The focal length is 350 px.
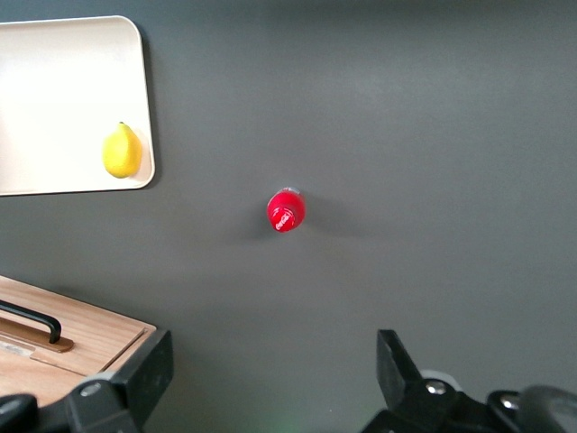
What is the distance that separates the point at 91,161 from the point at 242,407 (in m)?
0.503

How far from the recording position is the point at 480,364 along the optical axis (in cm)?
61.3

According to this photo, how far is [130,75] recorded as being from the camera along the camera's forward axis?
54.2cm

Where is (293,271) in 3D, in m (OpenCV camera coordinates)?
(0.002, 0.093, 0.591)

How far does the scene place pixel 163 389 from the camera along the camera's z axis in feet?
0.425

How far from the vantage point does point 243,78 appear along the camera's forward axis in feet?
1.781

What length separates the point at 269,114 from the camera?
55.1 centimetres

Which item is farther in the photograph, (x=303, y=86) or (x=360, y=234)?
(x=360, y=234)

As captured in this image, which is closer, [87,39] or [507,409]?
[507,409]

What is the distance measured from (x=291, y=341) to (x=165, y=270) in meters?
0.252

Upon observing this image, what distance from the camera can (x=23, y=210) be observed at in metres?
0.580

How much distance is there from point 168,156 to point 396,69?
38.7 cm

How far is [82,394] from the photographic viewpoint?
0.310 feet

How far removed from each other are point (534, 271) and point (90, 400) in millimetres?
679

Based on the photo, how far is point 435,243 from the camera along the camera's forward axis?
0.580 meters

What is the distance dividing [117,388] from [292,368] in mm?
561

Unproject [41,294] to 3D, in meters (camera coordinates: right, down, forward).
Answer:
(-0.434, 0.134, 0.595)

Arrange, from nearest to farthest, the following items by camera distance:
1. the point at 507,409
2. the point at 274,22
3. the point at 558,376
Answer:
the point at 507,409, the point at 274,22, the point at 558,376

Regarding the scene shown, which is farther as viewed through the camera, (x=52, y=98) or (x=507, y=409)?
(x=52, y=98)

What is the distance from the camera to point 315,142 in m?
0.556

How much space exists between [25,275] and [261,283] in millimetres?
413

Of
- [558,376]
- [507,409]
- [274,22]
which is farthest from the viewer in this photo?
[558,376]

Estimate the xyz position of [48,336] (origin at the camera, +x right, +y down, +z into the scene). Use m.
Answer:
(-0.358, 0.176, 0.504)
